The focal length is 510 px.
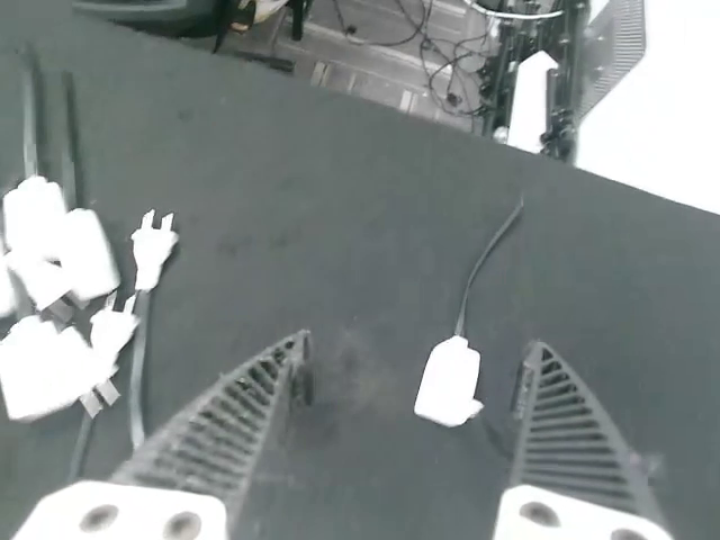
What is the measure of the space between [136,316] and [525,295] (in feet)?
0.876

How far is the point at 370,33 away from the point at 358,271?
1.356 metres

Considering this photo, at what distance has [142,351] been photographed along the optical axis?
0.321 metres

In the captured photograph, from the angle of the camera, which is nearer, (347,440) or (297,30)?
(347,440)

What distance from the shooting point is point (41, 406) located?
11.76 inches

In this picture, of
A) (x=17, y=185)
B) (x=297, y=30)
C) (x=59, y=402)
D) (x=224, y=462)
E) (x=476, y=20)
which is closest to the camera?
(x=224, y=462)

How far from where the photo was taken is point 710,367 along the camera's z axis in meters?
0.376

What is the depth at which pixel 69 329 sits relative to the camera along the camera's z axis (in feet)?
1.045

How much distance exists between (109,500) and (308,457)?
25.8cm

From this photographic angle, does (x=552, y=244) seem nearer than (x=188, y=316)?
No

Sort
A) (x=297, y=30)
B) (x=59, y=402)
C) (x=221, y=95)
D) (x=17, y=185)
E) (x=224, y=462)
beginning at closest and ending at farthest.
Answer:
(x=224, y=462) < (x=59, y=402) < (x=17, y=185) < (x=221, y=95) < (x=297, y=30)

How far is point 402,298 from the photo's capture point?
35.6 cm

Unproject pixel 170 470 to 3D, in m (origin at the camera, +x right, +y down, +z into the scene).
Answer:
(-0.030, 0.034, 0.084)

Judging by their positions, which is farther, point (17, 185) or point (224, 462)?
point (17, 185)

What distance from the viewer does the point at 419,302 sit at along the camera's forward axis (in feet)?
1.172

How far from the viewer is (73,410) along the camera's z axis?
30.6 cm

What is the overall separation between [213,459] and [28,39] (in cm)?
40.7

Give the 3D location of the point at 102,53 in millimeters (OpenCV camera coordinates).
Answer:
(-186, -155, 380)

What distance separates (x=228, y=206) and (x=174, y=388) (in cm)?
12.7

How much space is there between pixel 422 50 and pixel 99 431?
147.3cm

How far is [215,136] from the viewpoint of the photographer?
373mm

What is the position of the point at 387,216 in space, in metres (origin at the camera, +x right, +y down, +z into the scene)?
(0.025, -0.034, 0.373)

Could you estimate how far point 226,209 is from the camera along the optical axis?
358mm
